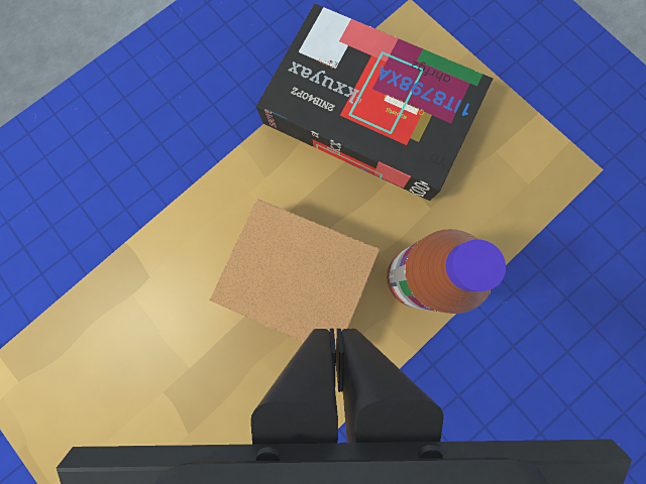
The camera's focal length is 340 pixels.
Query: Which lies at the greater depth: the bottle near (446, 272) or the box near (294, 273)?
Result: the box
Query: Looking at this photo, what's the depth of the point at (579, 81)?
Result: about 0.372 meters
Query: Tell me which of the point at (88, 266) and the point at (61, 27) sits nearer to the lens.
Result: the point at (88, 266)
